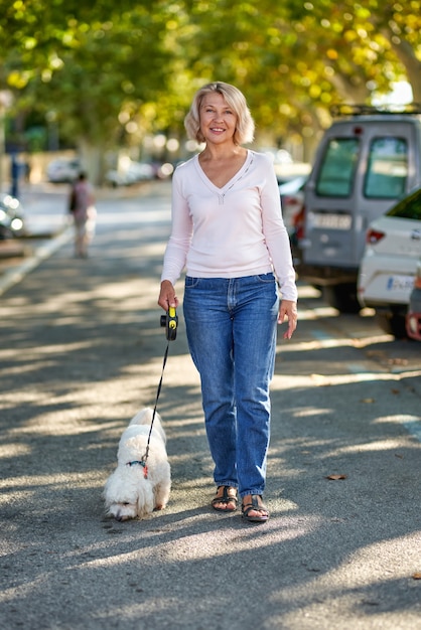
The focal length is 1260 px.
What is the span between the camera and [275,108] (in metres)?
60.4

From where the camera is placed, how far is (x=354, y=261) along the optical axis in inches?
553

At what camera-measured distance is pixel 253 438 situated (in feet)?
18.6

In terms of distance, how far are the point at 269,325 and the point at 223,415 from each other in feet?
1.60

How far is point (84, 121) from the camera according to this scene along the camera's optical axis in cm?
6294

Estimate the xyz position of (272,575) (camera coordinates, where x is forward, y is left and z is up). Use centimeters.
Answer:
(486, -24, -100)

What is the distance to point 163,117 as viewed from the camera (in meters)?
79.7

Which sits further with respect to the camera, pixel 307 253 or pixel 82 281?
pixel 82 281

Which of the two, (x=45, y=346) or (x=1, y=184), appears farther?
(x=1, y=184)

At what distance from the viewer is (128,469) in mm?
5574

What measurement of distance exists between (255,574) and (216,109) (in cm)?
204

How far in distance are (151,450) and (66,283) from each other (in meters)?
13.8

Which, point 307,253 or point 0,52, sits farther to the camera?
point 0,52

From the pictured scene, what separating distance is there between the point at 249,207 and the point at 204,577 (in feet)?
5.42

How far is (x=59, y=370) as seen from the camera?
34.8 feet

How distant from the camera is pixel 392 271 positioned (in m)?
11.6

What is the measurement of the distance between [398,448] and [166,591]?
2.88 meters

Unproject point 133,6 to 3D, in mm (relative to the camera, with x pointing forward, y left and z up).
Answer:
(20609, 1257, 5037)

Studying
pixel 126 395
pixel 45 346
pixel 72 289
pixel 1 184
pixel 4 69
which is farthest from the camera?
pixel 1 184

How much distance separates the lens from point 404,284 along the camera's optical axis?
37.9 feet

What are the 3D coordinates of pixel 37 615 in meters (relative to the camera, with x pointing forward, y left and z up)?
(4.43, 0.61, -1.05)

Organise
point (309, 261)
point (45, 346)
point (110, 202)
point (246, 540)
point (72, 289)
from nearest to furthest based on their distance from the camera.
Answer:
point (246, 540), point (45, 346), point (309, 261), point (72, 289), point (110, 202)

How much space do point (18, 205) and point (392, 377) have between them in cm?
2189
